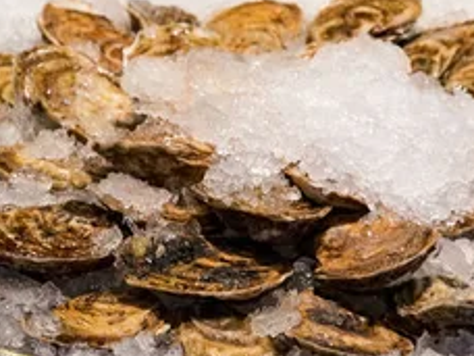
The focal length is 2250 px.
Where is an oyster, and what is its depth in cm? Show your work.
Position in the image: (198, 269)
Opposite edges: (123, 257), (283, 282)
Size in the image = √((283 − 123)² + (282 − 257)²) = 162 px
Real size ≈ 8.0 cm
Distance = focal length × real size / size in the image = 2250 × 8.0 / 162 = 111.1 cm
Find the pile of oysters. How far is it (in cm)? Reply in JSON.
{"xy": [235, 232], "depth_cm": 112.7}
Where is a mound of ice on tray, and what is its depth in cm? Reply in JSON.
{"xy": [329, 121], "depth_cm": 117.6}
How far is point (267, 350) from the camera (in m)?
1.084
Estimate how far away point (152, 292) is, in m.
1.101
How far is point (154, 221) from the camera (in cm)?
113.3
